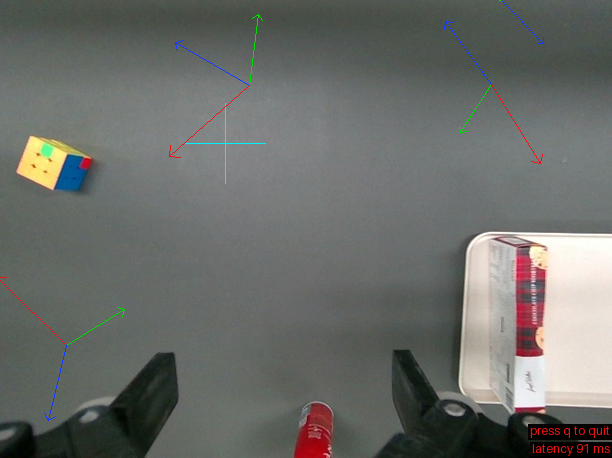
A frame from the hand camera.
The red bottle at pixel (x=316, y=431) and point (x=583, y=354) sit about 41.6 cm from each other.
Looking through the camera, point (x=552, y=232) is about 53.8 cm away.
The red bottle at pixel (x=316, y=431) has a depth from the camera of 51.7 cm.
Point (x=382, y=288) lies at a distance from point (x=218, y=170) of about 30.3 cm.
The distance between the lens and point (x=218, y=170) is 55.3 cm.
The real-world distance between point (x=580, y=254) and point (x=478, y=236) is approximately 15.1 cm.
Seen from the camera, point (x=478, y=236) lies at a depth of 54.3 cm.
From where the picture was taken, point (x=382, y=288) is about 55.9 cm away.
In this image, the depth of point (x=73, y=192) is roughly 56.7 cm.
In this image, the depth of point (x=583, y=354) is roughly 55.4 cm.
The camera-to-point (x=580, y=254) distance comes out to 53.9 cm.
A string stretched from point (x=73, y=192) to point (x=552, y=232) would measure 72.3 cm.
